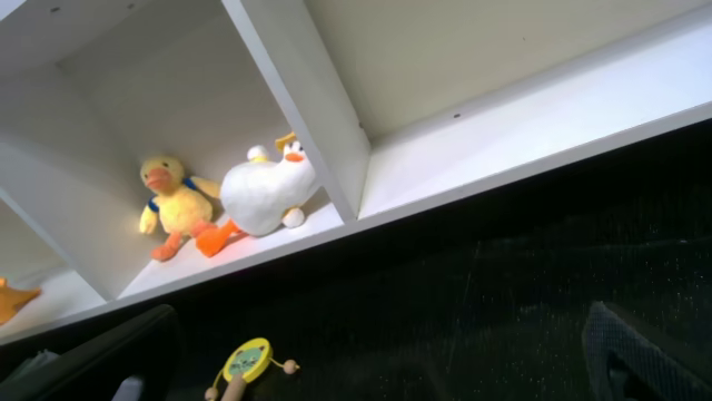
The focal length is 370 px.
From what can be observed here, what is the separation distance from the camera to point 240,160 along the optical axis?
493 mm

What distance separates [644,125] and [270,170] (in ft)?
0.993

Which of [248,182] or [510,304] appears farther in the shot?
[248,182]

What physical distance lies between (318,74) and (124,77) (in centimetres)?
26.9

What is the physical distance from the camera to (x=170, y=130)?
0.483 metres

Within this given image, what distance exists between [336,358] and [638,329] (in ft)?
0.915

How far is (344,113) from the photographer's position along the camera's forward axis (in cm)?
40.6

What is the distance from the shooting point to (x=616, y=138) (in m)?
0.261

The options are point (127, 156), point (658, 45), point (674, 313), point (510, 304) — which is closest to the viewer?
point (674, 313)

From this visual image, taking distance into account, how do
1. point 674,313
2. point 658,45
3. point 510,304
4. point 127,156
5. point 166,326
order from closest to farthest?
1. point 166,326
2. point 674,313
3. point 510,304
4. point 658,45
5. point 127,156

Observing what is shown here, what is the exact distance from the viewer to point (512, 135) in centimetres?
32.8

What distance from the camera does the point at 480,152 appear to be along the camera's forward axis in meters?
0.329

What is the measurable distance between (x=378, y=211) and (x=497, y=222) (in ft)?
0.457

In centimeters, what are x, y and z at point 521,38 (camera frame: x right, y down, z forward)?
(19.1, -18.9, 41.3)

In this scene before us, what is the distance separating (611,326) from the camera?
79 mm

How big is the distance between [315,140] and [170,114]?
27.9 cm

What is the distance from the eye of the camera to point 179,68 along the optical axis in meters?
0.442

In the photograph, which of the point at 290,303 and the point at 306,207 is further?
the point at 290,303

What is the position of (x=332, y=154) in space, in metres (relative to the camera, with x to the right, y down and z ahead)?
(-0.019, -0.044, 0.323)

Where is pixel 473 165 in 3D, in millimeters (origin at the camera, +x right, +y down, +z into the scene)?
(103, -33, 312)

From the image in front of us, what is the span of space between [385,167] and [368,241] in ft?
0.345

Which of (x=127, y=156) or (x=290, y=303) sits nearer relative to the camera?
(x=290, y=303)

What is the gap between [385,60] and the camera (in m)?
0.439
